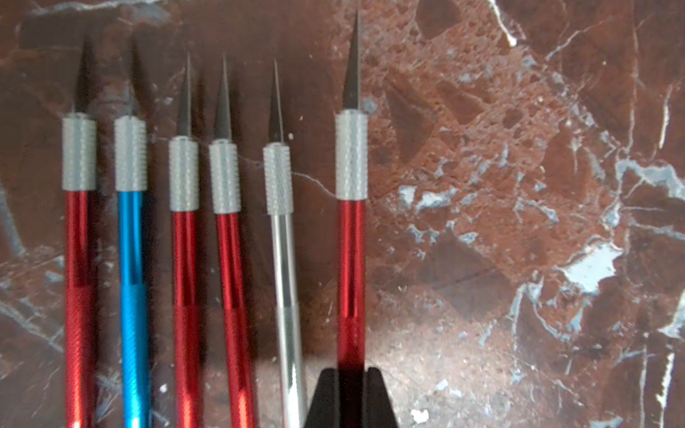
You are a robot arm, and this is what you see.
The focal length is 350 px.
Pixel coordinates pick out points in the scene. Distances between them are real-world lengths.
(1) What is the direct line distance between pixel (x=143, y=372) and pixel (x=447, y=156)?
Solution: 11.7 centimeters.
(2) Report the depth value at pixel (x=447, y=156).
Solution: 11.5 centimeters.
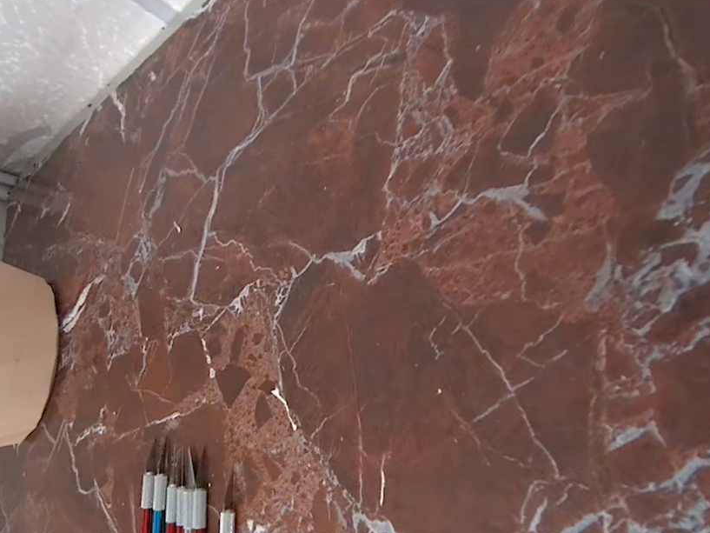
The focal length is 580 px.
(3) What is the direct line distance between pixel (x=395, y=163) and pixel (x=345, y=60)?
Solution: 7.2 centimeters.
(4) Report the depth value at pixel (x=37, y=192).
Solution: 62.2 centimeters.
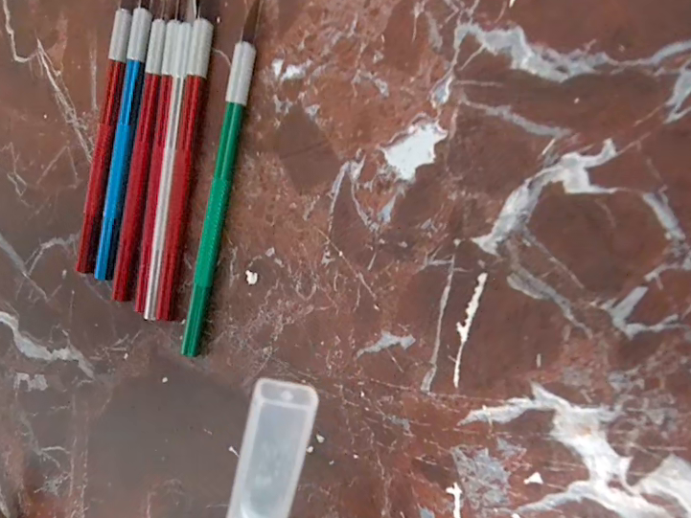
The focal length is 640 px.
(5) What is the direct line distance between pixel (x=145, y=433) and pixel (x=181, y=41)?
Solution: 15.6 centimeters.
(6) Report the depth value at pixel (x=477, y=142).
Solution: 19.5 centimeters.
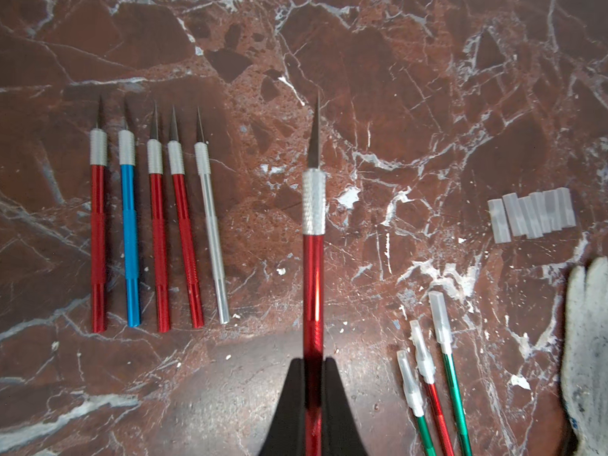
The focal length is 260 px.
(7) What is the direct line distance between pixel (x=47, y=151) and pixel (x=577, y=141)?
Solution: 49.7 centimeters.
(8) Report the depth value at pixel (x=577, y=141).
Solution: 28.9 centimeters.
